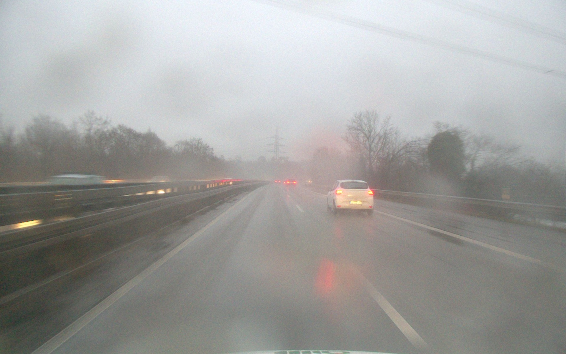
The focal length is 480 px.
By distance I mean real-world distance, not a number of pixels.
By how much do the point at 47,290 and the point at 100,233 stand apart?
353 centimetres

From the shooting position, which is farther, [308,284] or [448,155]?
[448,155]

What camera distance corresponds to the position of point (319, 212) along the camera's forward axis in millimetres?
19414

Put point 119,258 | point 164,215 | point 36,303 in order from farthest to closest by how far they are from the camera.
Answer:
1. point 164,215
2. point 119,258
3. point 36,303

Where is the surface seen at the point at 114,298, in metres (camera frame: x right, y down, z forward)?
(-2.15, 1.48, 5.92)

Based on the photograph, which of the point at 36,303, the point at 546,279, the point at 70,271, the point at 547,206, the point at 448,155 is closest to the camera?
the point at 36,303

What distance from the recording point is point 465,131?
36.7 metres

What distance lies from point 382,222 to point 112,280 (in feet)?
45.9

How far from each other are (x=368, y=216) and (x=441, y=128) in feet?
65.7

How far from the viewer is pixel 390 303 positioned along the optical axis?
596 cm

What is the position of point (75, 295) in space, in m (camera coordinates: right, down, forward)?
(-2.75, 1.50, 6.16)

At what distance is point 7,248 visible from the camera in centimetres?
562

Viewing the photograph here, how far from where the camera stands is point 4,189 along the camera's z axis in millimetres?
8066

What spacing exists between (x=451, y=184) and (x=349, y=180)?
18.9m

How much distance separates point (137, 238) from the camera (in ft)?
34.8

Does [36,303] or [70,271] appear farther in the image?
[70,271]

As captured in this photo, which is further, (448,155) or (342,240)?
(448,155)

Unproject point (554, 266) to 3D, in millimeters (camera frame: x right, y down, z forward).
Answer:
(4839, 1604, 8642)

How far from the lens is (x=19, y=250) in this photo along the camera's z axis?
5814mm

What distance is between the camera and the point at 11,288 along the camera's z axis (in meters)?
5.68

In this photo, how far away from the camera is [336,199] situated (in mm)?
19543

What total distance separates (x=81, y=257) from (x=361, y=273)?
4.60 m

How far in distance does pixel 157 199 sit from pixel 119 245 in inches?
224
